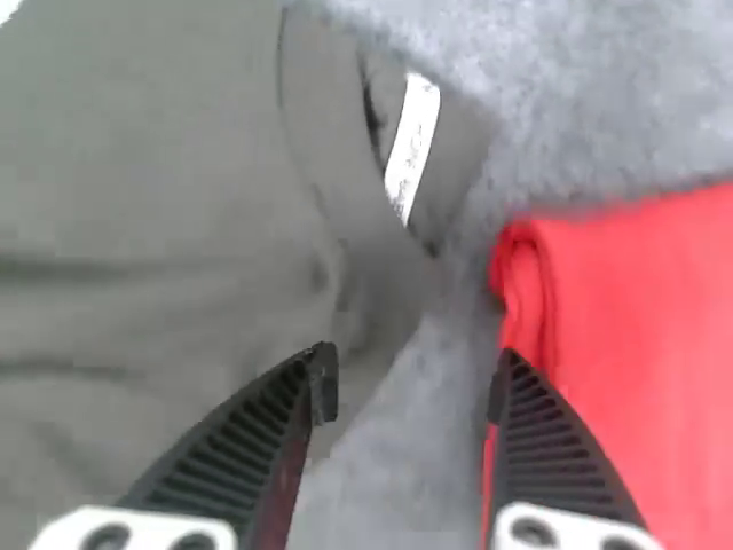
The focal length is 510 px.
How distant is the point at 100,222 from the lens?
14.9 centimetres

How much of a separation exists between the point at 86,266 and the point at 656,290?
0.164 m

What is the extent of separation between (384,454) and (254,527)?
0.111 m

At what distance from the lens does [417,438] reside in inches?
7.19

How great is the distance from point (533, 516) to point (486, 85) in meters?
0.123

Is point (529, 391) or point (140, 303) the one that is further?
point (140, 303)

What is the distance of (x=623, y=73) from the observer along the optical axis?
0.161 meters

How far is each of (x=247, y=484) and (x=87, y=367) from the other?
0.332 feet

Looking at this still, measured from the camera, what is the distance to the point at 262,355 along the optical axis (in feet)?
0.546

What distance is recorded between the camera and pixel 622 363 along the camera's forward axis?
0.472ft

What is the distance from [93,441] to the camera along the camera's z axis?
16.6 centimetres

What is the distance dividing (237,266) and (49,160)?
0.189 ft

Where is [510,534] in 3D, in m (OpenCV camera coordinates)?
(0.018, 0.036, 0.072)

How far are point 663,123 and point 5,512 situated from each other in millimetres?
249

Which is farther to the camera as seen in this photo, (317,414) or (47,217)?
(47,217)

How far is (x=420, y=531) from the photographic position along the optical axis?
0.634ft

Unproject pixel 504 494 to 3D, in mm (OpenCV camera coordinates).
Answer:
(21, 35, 84)

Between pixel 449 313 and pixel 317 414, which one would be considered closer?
pixel 317 414

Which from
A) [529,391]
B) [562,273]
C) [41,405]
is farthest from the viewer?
[41,405]

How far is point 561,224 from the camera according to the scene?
0.146 meters

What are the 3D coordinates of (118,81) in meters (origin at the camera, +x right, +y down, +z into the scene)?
(-0.070, -0.052, 0.140)

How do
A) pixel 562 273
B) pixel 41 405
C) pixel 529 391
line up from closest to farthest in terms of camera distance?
pixel 529 391 → pixel 562 273 → pixel 41 405

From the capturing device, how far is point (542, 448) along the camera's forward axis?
0.306 ft
